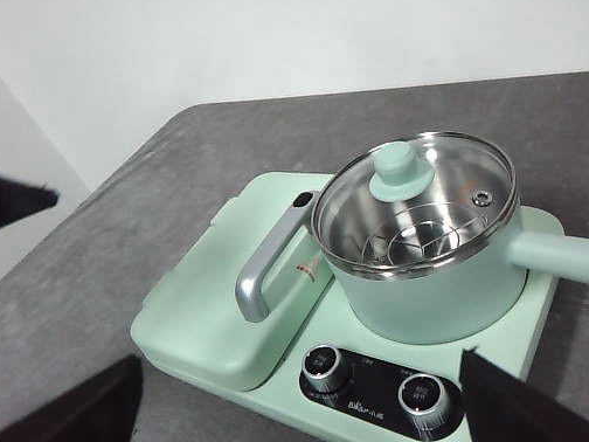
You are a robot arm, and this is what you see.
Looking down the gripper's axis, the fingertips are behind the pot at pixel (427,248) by 0.263 m.
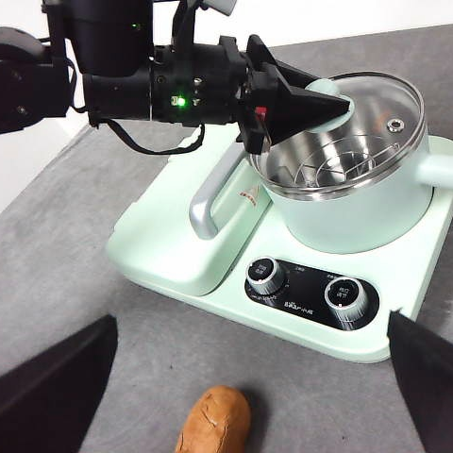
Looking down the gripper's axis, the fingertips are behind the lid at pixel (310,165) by 0.305 m.
